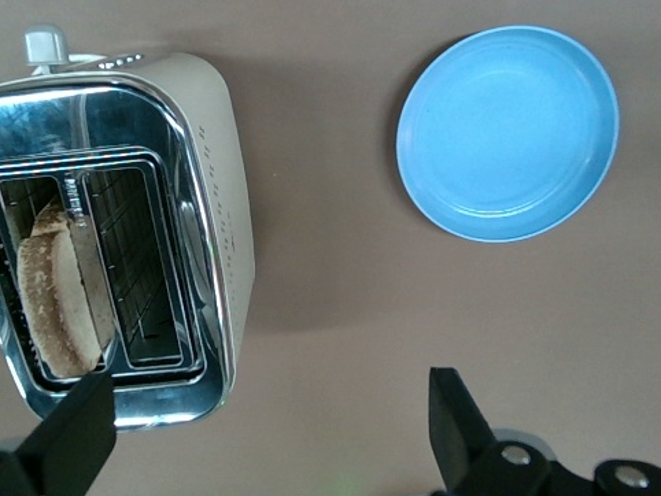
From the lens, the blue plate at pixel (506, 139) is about 48.6 cm away.
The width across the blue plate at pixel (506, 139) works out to 19.9 cm.
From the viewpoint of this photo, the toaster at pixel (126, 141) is 30.6 cm away.
